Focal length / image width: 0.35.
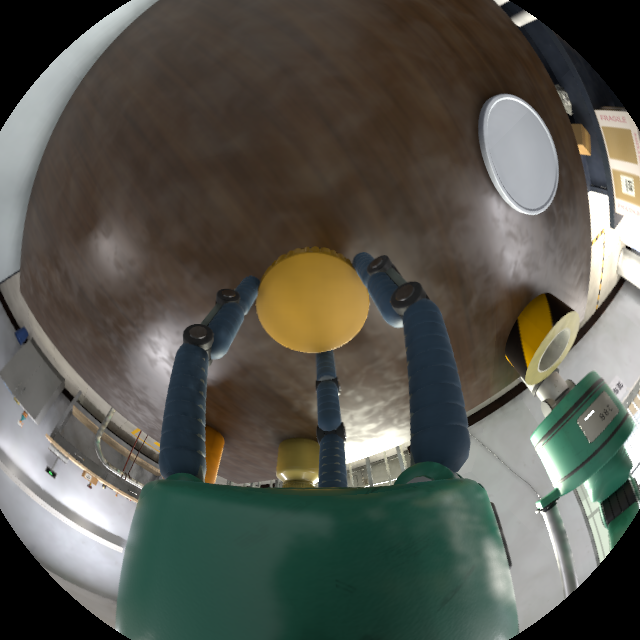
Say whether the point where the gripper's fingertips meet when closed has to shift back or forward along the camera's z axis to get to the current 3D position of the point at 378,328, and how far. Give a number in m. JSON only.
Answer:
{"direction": "forward", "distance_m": 0.078}

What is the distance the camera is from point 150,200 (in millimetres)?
159

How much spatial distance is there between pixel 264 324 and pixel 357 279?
0.078 m

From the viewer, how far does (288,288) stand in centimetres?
15.5

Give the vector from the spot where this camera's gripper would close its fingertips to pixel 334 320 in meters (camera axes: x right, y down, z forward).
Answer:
(0.016, 0.009, 0.003)

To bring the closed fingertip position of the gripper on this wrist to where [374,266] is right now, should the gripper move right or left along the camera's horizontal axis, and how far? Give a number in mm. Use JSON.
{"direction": "right", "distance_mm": 35}

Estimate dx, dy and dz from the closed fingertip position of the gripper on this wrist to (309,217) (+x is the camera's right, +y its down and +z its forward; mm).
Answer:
(-4, -81, 16)

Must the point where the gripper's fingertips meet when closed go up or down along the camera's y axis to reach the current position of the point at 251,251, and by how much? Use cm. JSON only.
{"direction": "up", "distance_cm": 5.5}

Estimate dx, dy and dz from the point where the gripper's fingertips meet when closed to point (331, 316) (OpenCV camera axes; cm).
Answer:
(1.4, 0.6, 0.1)

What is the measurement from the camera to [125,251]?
0.599ft

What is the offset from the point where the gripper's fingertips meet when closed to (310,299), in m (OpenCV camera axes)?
(-0.001, -0.006, -0.007)

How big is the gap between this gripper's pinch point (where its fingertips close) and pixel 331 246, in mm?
67

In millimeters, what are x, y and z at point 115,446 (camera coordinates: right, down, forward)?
(-2825, 1747, 1803)

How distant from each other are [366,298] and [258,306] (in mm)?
80

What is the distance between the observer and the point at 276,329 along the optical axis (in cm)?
17.3

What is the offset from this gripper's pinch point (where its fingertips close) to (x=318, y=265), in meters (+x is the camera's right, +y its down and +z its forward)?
(0.004, -0.028, -0.020)

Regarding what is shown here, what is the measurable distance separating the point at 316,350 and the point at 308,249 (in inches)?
3.23

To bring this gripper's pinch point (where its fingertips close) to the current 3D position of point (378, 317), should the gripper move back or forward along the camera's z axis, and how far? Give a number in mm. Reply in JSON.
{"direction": "forward", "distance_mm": 71}

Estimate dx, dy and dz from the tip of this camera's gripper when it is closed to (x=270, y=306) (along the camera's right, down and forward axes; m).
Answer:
(-0.031, -0.001, -0.005)

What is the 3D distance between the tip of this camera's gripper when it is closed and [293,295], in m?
0.018
